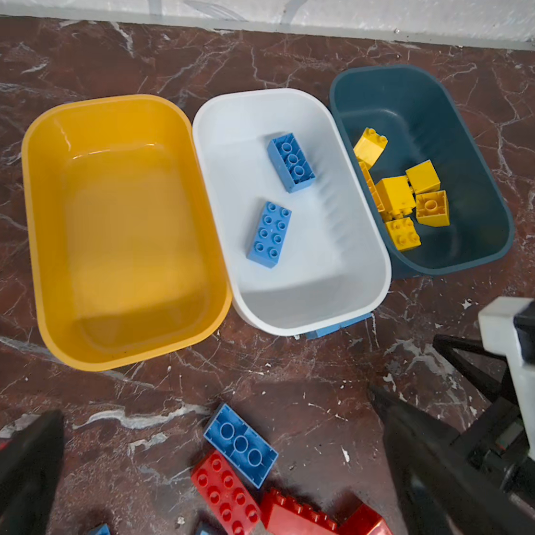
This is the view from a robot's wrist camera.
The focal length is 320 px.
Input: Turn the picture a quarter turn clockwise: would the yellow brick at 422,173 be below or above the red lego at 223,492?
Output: Below.
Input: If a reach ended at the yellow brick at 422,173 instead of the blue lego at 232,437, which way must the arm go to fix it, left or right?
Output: Left.
